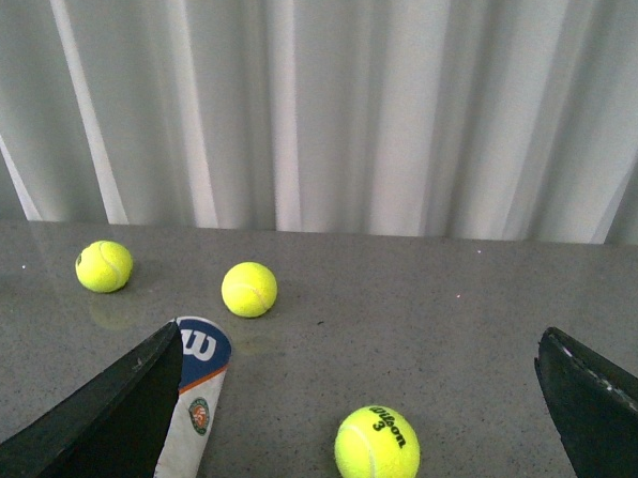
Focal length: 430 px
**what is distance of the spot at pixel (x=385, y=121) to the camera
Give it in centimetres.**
63.2 centimetres

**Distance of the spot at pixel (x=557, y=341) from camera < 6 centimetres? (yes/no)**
no

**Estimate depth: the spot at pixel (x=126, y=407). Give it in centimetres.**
7.6 centimetres

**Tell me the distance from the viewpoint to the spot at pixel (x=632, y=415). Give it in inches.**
2.8 inches

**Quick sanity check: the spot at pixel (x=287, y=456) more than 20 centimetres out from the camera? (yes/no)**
yes

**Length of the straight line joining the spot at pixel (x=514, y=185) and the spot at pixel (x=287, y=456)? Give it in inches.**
20.5 inches

